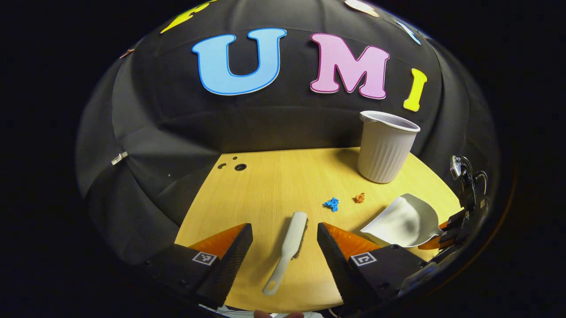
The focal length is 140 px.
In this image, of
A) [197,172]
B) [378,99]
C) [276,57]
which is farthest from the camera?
[197,172]

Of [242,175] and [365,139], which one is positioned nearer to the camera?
[365,139]

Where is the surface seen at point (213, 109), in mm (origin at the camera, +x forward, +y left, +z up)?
(450, 254, 220)

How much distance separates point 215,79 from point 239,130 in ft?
0.820

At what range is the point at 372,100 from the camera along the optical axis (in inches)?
18.05

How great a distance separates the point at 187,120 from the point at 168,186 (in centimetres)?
40.1

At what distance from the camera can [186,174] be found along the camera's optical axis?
0.617 m

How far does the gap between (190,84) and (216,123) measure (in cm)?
21.5

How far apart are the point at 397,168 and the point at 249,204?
1.711 feet

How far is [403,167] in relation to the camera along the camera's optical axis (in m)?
0.507

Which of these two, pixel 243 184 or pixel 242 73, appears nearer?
pixel 242 73

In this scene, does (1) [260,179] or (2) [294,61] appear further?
(1) [260,179]

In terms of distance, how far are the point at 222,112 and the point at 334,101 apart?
1.402 feet

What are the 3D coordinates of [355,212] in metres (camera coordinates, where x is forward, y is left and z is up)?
(0.360, -0.220, -0.174)

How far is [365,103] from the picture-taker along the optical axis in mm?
471

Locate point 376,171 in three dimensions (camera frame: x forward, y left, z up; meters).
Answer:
(0.415, -0.329, -0.039)

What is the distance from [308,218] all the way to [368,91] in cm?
57.5

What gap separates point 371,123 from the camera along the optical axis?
35.4 centimetres

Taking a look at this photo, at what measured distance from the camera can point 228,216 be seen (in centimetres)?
37.4

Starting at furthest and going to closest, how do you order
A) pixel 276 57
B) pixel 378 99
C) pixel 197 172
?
pixel 197 172 → pixel 378 99 → pixel 276 57

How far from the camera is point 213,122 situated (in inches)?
19.34

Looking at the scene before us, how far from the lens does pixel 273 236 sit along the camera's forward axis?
318mm

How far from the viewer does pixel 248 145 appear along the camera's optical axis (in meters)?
0.602
